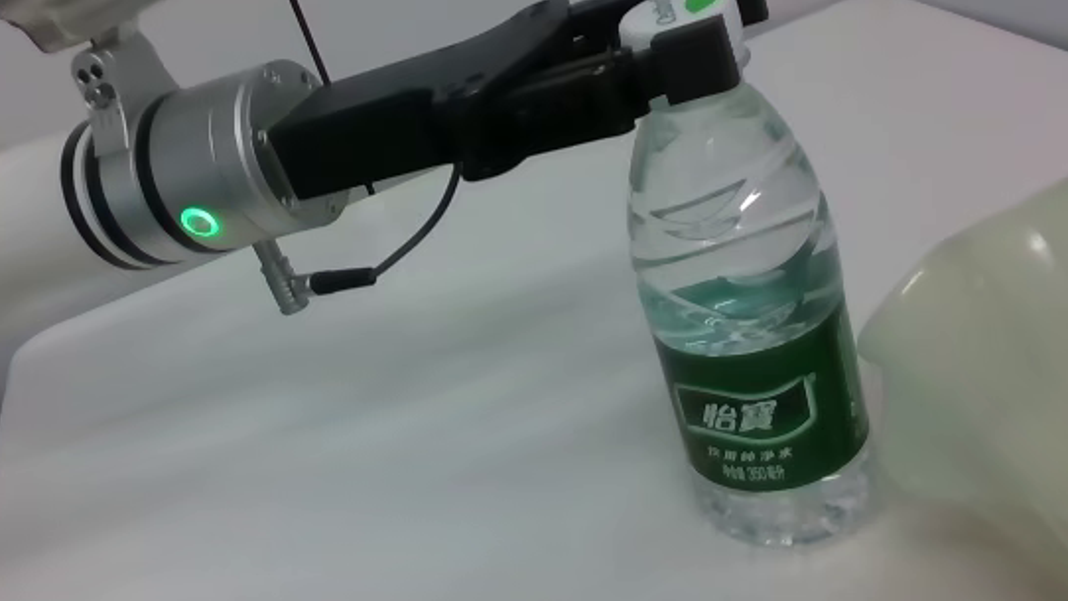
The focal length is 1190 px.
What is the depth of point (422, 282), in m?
0.64
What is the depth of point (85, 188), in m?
0.41
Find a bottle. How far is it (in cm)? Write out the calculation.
Position in the image: (734, 237)
Edges: (655, 335), (844, 298)
Apparent size = sqrt((844 - 655)^2 + (335 - 298)^2) = 193 px
Physical size: about 5.6 cm
Distance from the camera = focal length * physical size / apparent size = 1190 * 5.6 / 193 = 34.5 cm
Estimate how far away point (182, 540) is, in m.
0.51
